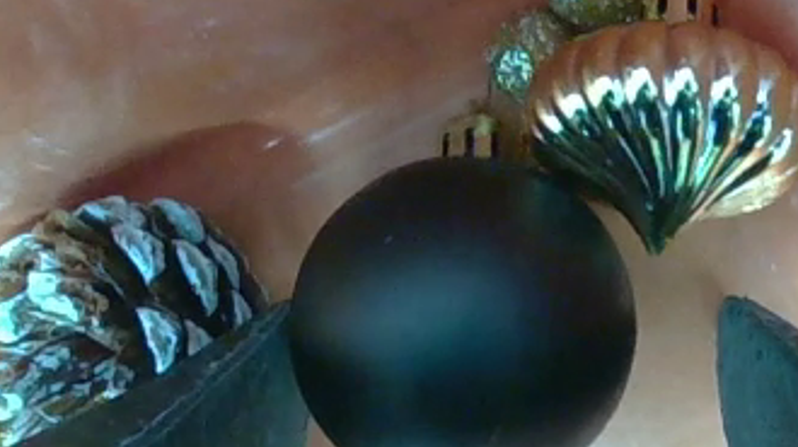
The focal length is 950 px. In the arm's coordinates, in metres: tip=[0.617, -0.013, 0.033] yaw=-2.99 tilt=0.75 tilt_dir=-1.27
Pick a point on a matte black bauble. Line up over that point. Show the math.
Matte black bauble: at (465, 329)
Where the gripper would land: (508, 329)
Error right in the picture ≈ 0.000 m
Error up in the picture ≈ 0.009 m
Picture right, in the arm's axes = (cos(yaw), sin(yaw)) = (cos(-2.99), sin(-2.99)) = (-0.989, -0.151)
Picture up, in the arm's axes = (-sin(yaw), cos(yaw)) = (0.151, -0.989)
Move = error right × picture right + error up × picture up = 0.000 × (-0.989, -0.151) + 0.009 × (0.151, -0.989) = (0.001, -0.009) m
Goal = tip + move = (0.617, -0.013) + (0.001, -0.009) = (0.618, -0.022) m
Length of the move = √(0.001² + (-0.009)²) = 0.009 m
Lined up already (within 0.02 m)? 0.009 < 0.02, so yes
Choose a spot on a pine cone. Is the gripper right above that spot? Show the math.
Pine cone: at (114, 291)
Where the gripper would land: (508, 329)
Error right in the picture ≈ -0.051 m
Error up in the picture ≈ 0.011 m
Picture right, in the arm's axes = (cos(yaw), sin(yaw)) = (cos(-2.99), sin(-2.99)) = (-0.989, -0.151)
Picture up, in the arm's axes = (-sin(yaw), cos(yaw)) = (0.151, -0.989)
Move = error right × picture right + error up × picture up = -0.051 × (-0.989, -0.151) + 0.011 × (0.151, -0.989) = (0.052, -0.003) m
Goal = tip + move = (0.617, -0.013) + (0.052, -0.003) = (0.669, -0.016) m
Length of the move = √(0.052² + (-0.003)²) = 0.052 m
Lined up (within 0.02 m)? 0.052 ≥ 0.02, so no
